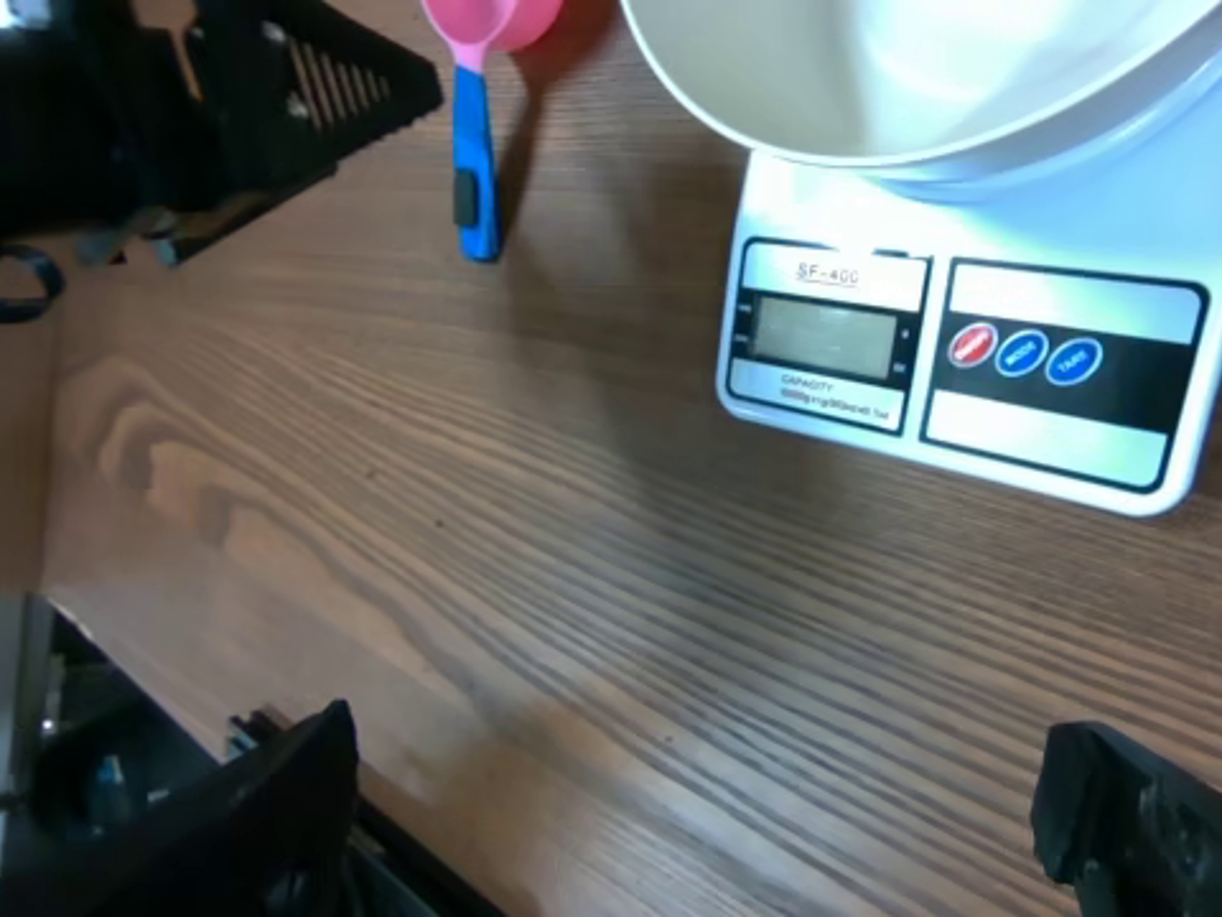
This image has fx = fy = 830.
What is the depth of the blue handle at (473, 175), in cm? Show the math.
Real size ≈ 8.1 cm
Edge pixels: (465, 69), (481, 259)
Apparent size = √((481 − 465)² + (259 − 69)²) = 191 px
Depth = focal length × real size ÷ apparent size = 830 × 8.1 ÷ 191 = 35.2 cm
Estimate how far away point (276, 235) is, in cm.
49.8
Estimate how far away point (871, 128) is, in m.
0.238
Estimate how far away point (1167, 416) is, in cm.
21.2
